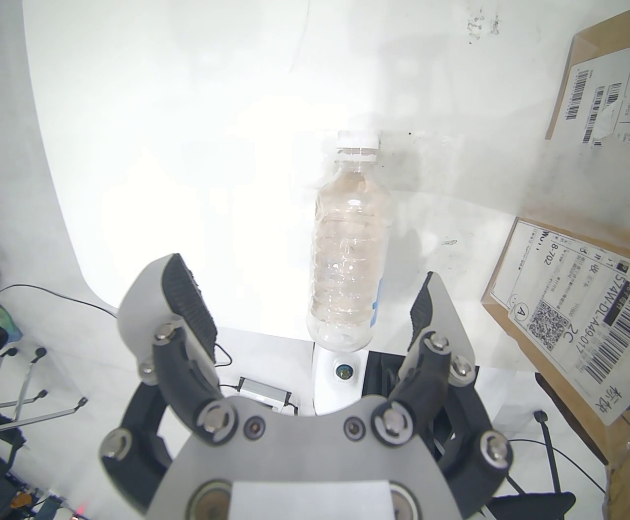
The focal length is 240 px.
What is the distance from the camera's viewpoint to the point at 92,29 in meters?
0.178

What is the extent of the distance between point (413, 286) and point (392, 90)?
0.586 feet

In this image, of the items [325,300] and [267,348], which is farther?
[267,348]

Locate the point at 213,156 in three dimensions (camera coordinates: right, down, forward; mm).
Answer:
(-85, -98, 214)

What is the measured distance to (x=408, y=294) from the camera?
0.819ft

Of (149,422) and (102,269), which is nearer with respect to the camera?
(149,422)

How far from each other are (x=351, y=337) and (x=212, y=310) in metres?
0.180

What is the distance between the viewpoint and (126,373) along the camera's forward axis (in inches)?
53.44

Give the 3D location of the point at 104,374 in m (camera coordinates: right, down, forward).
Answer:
(-1.279, 0.713, 1.406)

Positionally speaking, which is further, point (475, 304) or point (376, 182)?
point (475, 304)

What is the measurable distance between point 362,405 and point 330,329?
142 millimetres

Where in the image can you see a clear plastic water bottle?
(347, 255)

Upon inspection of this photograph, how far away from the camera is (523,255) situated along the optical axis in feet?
0.635

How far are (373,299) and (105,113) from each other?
30.4 centimetres

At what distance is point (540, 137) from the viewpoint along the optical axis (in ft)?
0.568

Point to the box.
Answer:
(565, 319)

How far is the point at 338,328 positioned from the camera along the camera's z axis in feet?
0.657

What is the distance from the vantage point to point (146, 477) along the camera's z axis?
5.7cm

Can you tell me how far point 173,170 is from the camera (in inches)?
8.85
